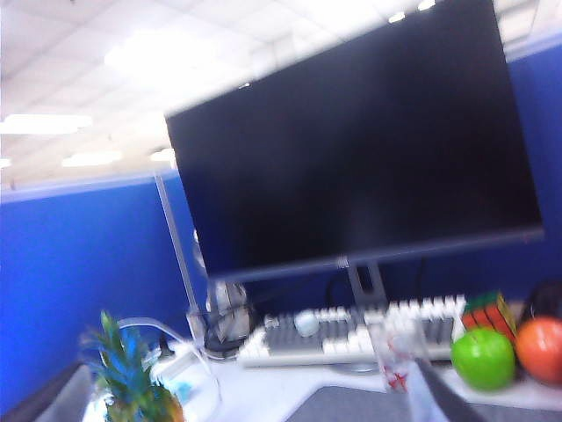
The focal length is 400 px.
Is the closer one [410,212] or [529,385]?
[529,385]

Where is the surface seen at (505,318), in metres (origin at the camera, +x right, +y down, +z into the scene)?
(0.319, 0.158, 0.584)

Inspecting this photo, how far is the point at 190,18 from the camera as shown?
3.005 meters

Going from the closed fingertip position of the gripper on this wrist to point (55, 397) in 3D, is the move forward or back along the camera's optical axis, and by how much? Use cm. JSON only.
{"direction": "back", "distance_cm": 1.8}

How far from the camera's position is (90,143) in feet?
15.184

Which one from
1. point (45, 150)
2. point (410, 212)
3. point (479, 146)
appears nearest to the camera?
point (479, 146)

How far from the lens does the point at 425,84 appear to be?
602 millimetres

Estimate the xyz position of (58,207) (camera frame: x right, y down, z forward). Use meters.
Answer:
(-0.477, -0.006, 0.842)

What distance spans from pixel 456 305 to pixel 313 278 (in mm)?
313

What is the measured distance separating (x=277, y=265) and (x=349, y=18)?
3138 millimetres

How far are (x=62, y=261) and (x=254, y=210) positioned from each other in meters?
0.419

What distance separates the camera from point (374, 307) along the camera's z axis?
79.1 cm

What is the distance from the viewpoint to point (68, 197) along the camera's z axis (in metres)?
0.866

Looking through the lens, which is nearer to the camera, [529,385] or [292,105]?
[529,385]

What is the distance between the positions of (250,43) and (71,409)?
12.267 ft

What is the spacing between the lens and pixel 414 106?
2.010ft

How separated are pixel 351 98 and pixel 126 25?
9.266ft

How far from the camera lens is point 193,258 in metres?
1.132

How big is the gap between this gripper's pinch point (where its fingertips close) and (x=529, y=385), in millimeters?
569

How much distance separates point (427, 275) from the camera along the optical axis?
2.532 ft

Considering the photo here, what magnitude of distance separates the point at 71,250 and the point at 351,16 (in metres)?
3.158

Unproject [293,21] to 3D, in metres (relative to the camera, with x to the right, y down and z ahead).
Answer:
(0.063, -1.544, 3.294)

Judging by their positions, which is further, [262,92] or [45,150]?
[45,150]

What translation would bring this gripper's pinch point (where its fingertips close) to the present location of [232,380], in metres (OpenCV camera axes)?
(-0.095, 0.293, 0.681)

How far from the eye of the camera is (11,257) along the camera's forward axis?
74.7 cm

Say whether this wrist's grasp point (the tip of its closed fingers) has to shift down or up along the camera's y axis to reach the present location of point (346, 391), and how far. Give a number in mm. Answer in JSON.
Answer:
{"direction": "down", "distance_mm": 227}

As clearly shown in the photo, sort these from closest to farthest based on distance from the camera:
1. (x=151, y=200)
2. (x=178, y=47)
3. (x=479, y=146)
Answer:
(x=479, y=146)
(x=151, y=200)
(x=178, y=47)
